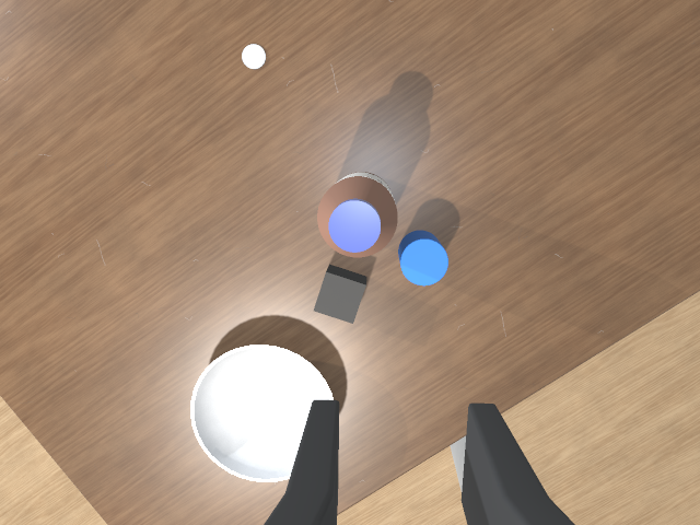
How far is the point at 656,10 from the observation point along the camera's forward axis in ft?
1.502

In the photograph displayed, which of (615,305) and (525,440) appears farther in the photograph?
(525,440)

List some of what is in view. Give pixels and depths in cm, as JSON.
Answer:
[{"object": "cube", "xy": [340, 293], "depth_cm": 47.5}, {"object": "coin", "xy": [254, 56], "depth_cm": 47.5}, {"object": "bowl", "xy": [255, 410], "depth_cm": 52.8}, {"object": "cylinder", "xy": [422, 258], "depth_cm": 44.9}, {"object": "bottle", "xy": [358, 214], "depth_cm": 34.3}]

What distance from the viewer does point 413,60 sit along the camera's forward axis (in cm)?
47.2

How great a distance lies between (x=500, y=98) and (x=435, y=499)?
0.986m

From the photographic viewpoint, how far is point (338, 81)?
0.478 m

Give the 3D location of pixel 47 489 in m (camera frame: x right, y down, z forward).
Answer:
(-0.643, 0.482, 1.278)

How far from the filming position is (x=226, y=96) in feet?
1.588

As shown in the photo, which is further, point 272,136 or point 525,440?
point 525,440

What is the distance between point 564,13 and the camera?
0.461m

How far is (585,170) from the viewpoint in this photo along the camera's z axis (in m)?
0.482

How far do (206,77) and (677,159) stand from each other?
381 mm

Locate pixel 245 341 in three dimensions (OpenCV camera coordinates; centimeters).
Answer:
(-9.0, 6.9, 52.1)

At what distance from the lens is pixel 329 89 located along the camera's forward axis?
0.479 metres

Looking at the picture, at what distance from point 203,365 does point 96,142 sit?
0.208 metres

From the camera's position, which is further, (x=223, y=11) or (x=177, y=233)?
(x=177, y=233)

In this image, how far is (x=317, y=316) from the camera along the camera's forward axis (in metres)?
0.514

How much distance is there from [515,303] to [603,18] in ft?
0.762
